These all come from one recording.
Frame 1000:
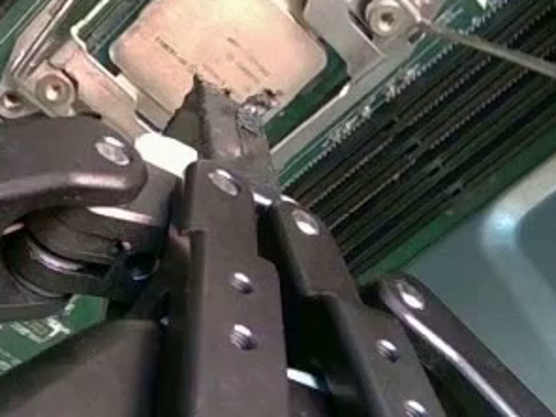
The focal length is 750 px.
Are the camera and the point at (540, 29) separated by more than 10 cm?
yep
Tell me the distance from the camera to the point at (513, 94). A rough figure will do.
approx. 21 cm
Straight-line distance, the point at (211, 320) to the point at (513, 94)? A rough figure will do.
approx. 15 cm
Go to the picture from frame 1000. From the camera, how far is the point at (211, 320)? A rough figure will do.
approx. 8 cm
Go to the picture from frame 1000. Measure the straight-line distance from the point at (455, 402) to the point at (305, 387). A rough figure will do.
approx. 3 cm
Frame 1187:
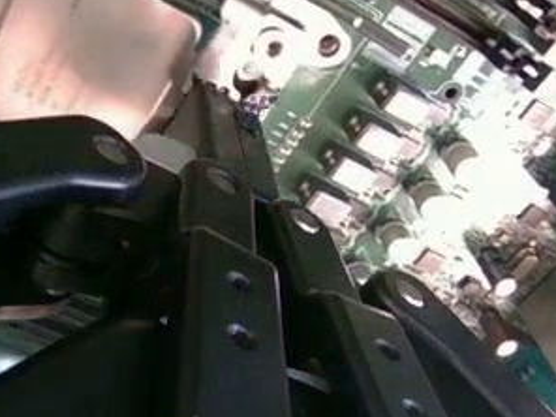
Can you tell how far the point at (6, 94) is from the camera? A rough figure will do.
approx. 16 cm
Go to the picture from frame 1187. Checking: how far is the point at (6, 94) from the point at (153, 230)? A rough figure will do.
approx. 7 cm
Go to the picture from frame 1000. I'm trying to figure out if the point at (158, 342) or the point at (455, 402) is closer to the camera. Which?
the point at (158, 342)
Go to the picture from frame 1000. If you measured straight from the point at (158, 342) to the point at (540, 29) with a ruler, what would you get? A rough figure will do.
approx. 15 cm
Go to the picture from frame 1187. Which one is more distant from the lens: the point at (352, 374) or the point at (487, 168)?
the point at (487, 168)
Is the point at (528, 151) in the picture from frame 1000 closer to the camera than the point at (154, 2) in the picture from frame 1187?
nope
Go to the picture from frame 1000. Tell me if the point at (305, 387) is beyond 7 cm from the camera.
yep
